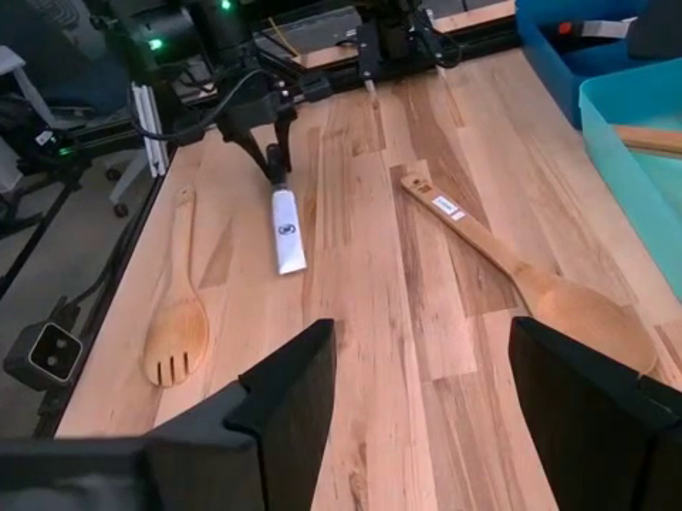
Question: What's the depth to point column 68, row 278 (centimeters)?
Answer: Maybe 205.3 centimeters.

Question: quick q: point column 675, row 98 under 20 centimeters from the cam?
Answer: nope

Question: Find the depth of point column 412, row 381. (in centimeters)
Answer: I'd say 34.2 centimeters.

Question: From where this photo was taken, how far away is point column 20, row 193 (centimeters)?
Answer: Close to 277.8 centimeters.

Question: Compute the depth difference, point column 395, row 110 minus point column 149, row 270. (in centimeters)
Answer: It's 9.6 centimeters deeper.

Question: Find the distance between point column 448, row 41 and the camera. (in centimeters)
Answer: 68.7 centimeters or so.

